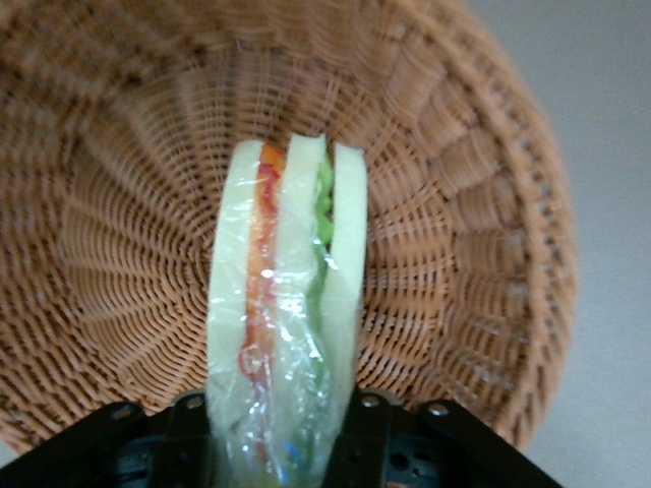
1. Kindly provide the distance between pixel (403, 141) and the sandwich located at (290, 305). A rough figure will do.
around 0.10 m
2. what depth is the sandwich located at (290, 305) at
A rough figure will do.
around 0.13 m
3. How far is pixel (173, 183) from where the picture was taken? A rough figure will do.
around 0.20 m
4. what is distance of pixel (56, 431) to the camera
A rough figure will do.
around 0.22 m
